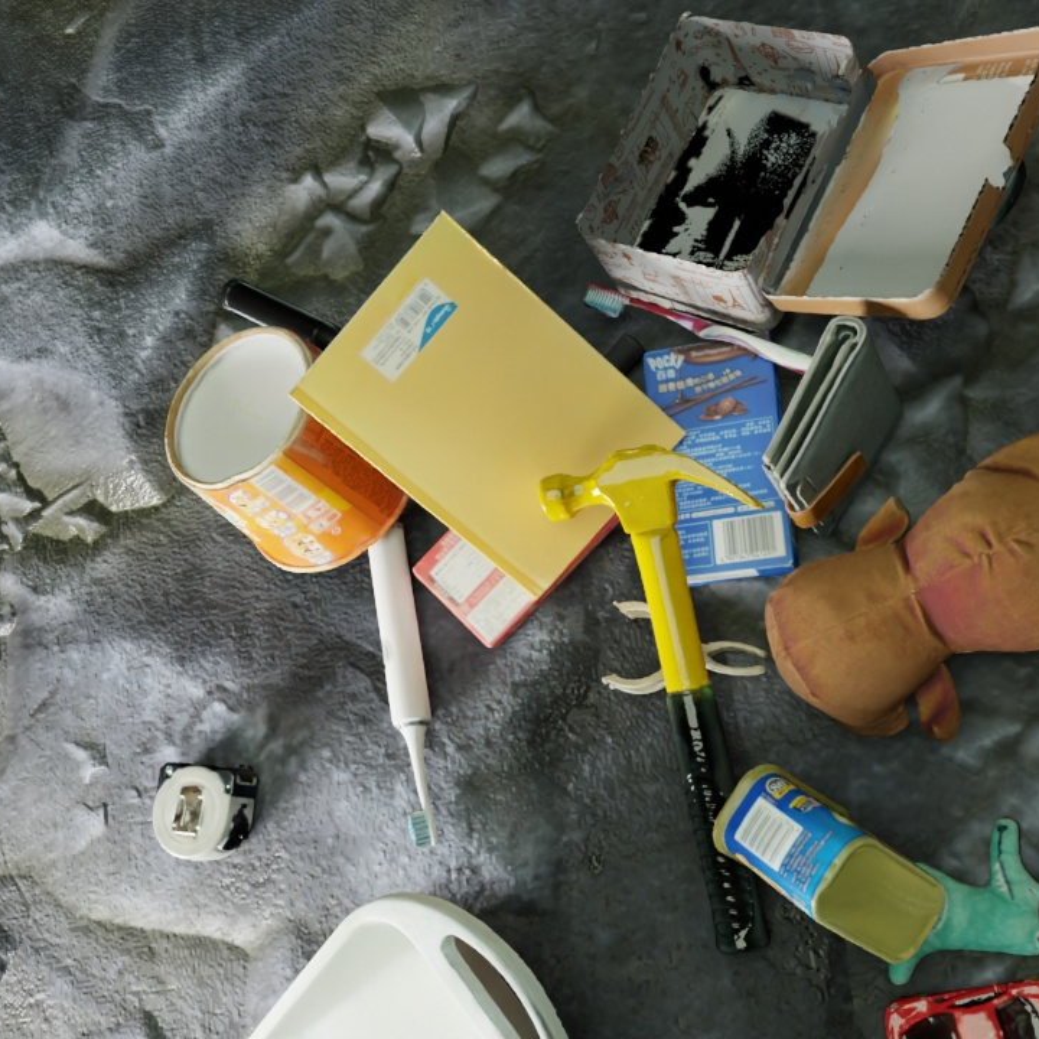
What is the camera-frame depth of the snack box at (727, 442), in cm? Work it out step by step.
Edge pixels: (704, 342), (736, 579)
Actual size parallel to the image plane ≈ 15.3 cm
Size in pixels = √((736 − 704)² + (579 − 342)²) = 239 px
Focal length ≈ 1320 px
Depth = focal length × actual size ÷ size in pixels = 1320 × 15.3 ÷ 239 = 84.5 cm
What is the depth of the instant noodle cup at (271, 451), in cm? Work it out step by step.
Edge pixels: (206, 352), (341, 566)
Actual size parallel to the image plane ≈ 17.2 cm
Size in pixels = √((341 − 206)² + (566 − 352)²) = 253 px
Depth = focal length × actual size ÷ size in pixels = 1320 × 17.2 ÷ 253 = 89.7 cm
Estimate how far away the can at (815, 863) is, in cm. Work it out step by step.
Edge pixels: (731, 793), (927, 937)
Actual size parallel to the image plane ≈ 13.1 cm
Size in pixels = √((927 − 731)² + (937 − 793)²) = 243 px
Depth = focal length × actual size ÷ size in pixels = 1320 × 13.1 ÷ 243 = 71.2 cm
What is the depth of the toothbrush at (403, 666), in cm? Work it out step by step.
Edge pixels: (386, 530), (429, 846)
Actual size parallel to the image plane ≈ 21.3 cm
Size in pixels = √((429 − 386)² + (846 − 530)²) = 319 px
Depth = focal length × actual size ÷ size in pixels = 1320 × 21.3 ÷ 319 = 88.1 cm
